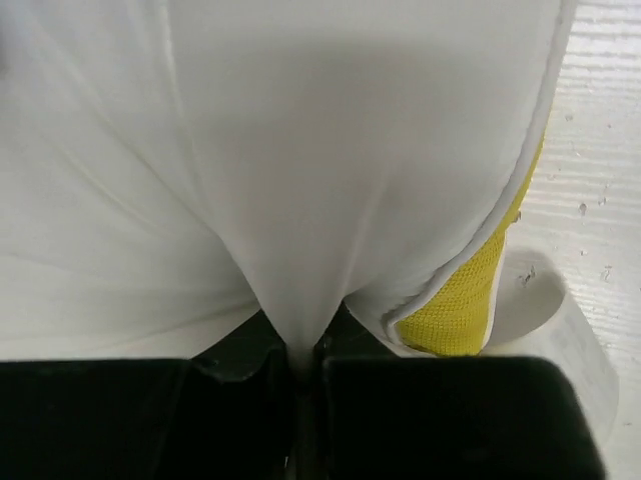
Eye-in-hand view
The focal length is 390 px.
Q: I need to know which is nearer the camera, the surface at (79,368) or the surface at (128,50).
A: The surface at (79,368).
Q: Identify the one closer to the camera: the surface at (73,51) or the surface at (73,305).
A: The surface at (73,51).
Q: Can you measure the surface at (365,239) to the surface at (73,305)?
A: 177mm.
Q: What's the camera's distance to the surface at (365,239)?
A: 163mm.
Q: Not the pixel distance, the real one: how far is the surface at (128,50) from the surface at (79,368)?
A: 178mm.
